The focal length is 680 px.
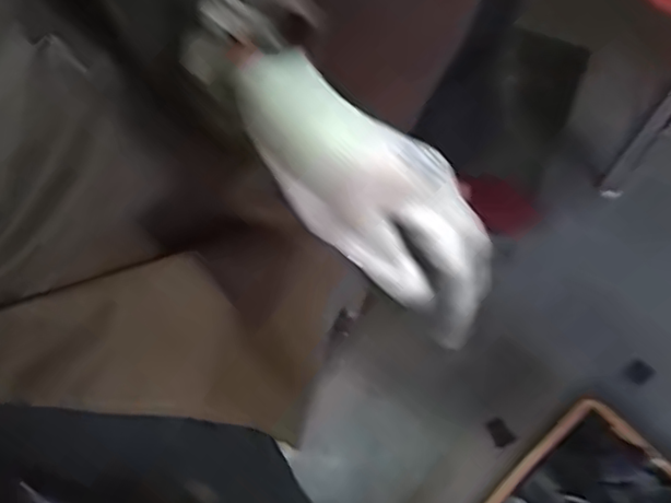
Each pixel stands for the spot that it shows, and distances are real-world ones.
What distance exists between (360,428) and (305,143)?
2.254 feet

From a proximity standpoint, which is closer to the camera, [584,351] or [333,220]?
[333,220]

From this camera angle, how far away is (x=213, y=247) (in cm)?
47.0

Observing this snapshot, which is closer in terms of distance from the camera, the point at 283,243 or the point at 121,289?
the point at 121,289

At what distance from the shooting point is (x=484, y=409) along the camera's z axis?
3.095ft

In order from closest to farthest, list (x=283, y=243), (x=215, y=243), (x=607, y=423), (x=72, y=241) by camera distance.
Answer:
(x=72, y=241) < (x=215, y=243) < (x=283, y=243) < (x=607, y=423)

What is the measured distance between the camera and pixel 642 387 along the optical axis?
975 mm

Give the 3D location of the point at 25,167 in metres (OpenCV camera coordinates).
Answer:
(-0.148, -0.040, 0.324)

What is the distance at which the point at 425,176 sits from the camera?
32.3 cm

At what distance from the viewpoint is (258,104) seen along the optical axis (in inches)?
12.57

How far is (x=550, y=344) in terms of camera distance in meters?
0.945

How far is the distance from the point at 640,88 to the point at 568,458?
22.52 inches

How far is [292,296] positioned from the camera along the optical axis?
56.4 cm

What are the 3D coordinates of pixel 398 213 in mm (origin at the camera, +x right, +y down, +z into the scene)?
(30, -18, 324)

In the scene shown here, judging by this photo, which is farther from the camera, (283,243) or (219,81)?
(283,243)

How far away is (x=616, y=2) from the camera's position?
39.97 inches

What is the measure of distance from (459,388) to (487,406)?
1.78 inches

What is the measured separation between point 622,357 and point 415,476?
317 mm

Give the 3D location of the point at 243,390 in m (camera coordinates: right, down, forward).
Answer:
(-0.059, 0.090, 0.437)

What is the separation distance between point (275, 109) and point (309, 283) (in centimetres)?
27.3

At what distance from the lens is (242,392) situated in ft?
1.428

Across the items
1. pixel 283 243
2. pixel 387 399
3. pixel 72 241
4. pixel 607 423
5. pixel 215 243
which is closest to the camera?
pixel 72 241

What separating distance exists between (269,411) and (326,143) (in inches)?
8.57
